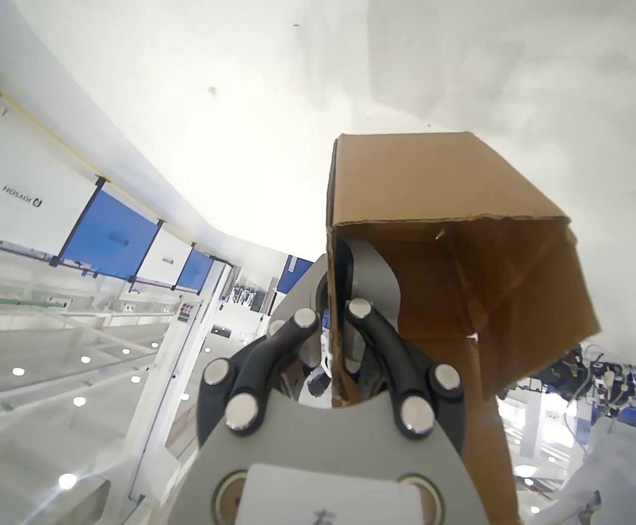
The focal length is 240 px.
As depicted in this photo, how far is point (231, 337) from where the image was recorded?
17.318 ft

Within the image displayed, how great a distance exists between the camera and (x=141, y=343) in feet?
14.394

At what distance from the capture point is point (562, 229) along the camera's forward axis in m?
0.092

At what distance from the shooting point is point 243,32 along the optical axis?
14.6 centimetres

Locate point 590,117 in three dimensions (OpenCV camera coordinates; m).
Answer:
(0.150, -0.076, 0.131)

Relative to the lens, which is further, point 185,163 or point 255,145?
point 185,163

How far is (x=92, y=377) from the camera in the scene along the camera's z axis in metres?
3.156

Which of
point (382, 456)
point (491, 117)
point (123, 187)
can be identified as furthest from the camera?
point (123, 187)

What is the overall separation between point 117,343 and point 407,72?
554.0 cm

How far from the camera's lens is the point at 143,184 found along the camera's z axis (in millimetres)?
2703

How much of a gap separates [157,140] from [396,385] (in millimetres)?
396

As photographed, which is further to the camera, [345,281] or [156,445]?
[156,445]

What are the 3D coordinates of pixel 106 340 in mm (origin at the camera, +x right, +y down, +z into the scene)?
(-3743, 1526, 3541)

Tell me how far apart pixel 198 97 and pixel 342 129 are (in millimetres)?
142

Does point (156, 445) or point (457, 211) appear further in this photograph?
point (156, 445)

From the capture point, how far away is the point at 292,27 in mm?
137

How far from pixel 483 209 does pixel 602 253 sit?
28.2 cm

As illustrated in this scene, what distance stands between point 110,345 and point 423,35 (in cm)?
544.4

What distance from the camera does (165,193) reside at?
2865 millimetres

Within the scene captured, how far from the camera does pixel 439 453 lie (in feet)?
0.171

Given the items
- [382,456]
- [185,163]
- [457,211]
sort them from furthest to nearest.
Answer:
[185,163] → [457,211] → [382,456]

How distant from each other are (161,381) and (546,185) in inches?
212.24

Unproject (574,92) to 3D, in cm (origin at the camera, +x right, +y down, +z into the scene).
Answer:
(13.2, -8.5, 12.3)
